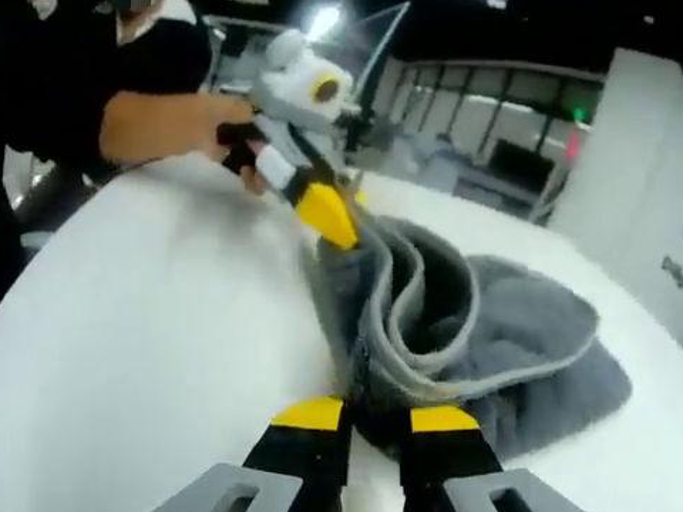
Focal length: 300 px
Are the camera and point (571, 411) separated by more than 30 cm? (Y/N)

N

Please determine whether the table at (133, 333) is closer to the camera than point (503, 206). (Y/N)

Y

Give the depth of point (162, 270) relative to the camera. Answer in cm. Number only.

20

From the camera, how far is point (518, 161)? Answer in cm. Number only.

292

